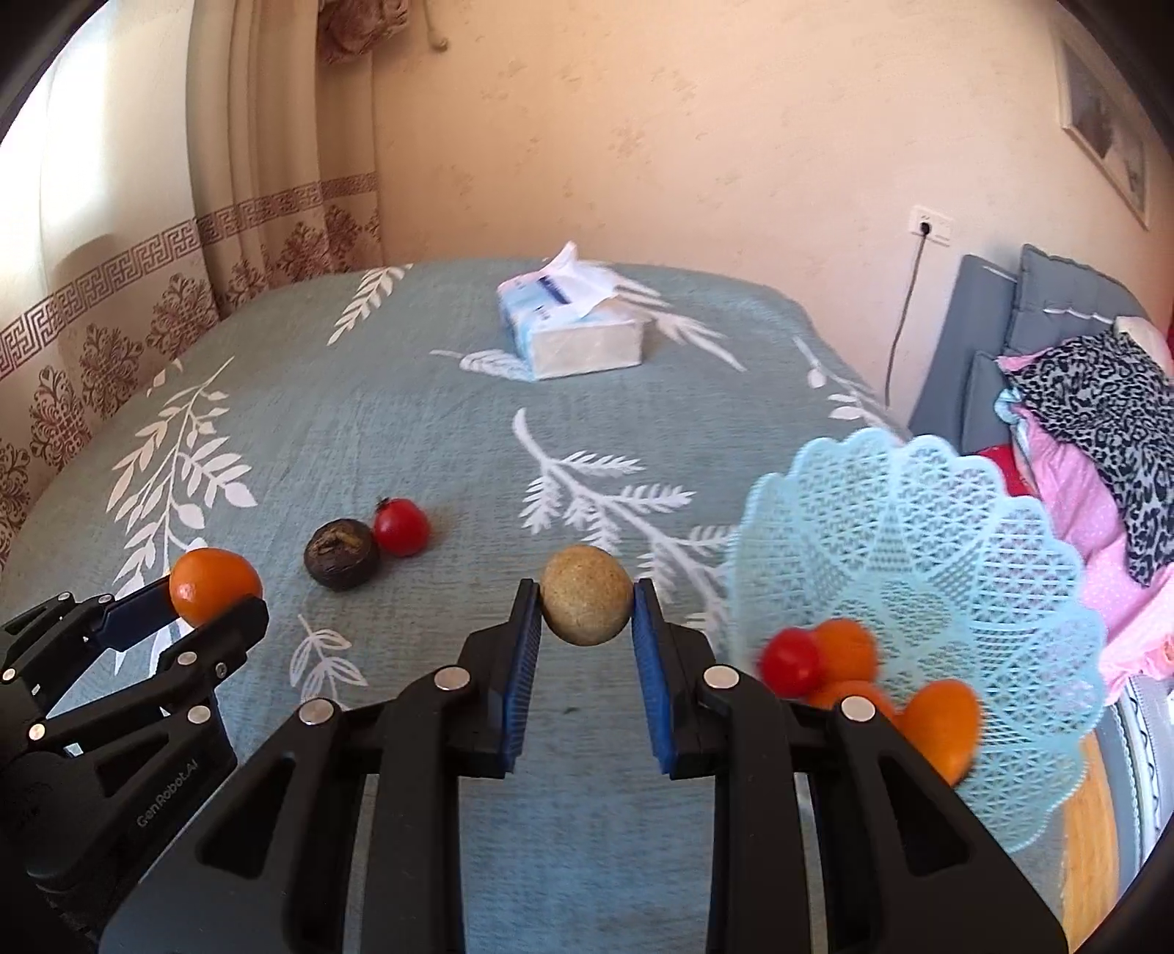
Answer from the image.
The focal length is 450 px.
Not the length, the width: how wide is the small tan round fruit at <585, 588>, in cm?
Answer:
Somewhere near 2.4 cm.
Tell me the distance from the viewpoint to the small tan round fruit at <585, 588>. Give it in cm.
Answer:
It's 11.2 cm away.
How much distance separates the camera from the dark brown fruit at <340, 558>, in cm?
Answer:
I'd say 19.3 cm.
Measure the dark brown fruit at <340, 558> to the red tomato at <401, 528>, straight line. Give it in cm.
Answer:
roughly 3.5 cm
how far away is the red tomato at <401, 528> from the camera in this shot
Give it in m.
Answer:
0.210 m or so.
